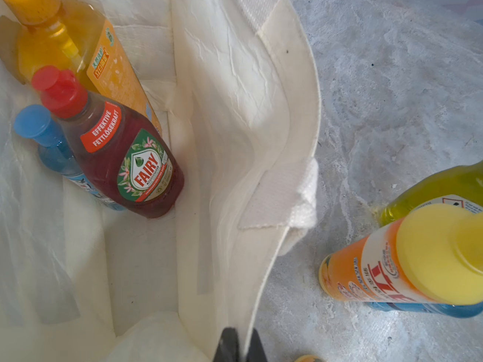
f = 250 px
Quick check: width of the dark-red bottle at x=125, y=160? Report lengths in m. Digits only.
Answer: 0.070
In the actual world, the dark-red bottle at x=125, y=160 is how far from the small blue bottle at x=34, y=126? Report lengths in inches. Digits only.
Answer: 2.9
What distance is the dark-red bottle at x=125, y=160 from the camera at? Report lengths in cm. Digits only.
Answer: 23.9
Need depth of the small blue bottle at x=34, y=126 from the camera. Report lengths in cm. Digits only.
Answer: 21.1
